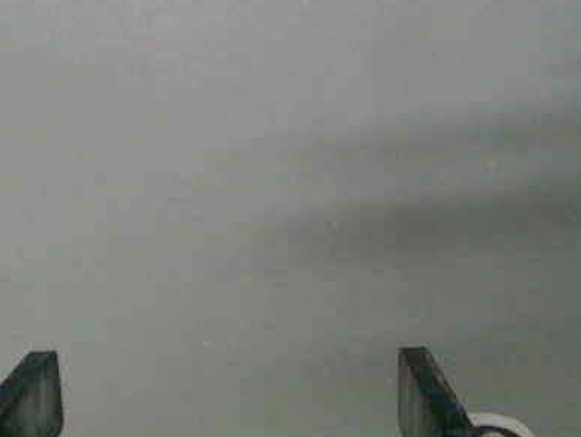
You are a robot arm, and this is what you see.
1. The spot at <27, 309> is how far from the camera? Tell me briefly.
The spot at <27, 309> lies at roughly 59.4 cm from the camera.
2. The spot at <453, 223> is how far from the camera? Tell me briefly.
The spot at <453, 223> lies at roughly 57.2 cm from the camera.
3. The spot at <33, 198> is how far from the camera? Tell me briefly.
The spot at <33, 198> lies at roughly 55.3 cm from the camera.
